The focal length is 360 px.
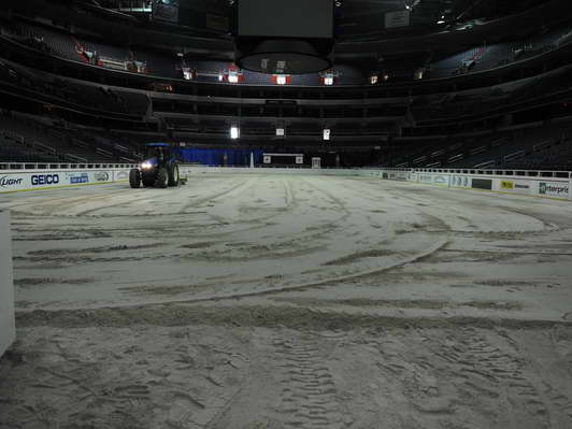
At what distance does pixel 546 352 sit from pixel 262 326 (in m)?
2.25

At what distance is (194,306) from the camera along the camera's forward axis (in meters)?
3.57

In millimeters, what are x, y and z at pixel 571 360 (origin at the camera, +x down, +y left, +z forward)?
(1069, -2088, 2535)

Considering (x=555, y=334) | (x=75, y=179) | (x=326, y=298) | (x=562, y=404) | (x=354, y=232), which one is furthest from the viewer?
(x=75, y=179)

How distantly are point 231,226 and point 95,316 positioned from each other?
4883mm

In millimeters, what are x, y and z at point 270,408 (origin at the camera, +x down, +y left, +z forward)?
(1125, 88, 2070)

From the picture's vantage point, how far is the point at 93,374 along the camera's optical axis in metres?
2.40

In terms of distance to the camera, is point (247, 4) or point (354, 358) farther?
point (247, 4)

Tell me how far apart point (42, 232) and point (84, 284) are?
3874mm

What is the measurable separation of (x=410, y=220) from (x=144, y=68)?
181ft

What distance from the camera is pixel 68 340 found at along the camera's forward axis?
2.87m

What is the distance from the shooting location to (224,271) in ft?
15.7

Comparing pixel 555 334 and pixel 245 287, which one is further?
pixel 245 287

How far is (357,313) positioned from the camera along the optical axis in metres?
3.40

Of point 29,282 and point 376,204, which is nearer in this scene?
point 29,282

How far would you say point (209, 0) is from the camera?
36138mm

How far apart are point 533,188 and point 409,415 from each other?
19908 millimetres

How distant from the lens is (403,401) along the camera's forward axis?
6.89 feet

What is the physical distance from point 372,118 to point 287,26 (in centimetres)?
4212

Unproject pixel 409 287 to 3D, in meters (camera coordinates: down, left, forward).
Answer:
(0.86, -1.46, 4.16)

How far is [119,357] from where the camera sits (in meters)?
2.62

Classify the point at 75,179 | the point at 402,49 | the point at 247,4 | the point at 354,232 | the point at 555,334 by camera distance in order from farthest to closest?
the point at 402,49 > the point at 75,179 > the point at 247,4 > the point at 354,232 > the point at 555,334

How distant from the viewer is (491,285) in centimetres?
422
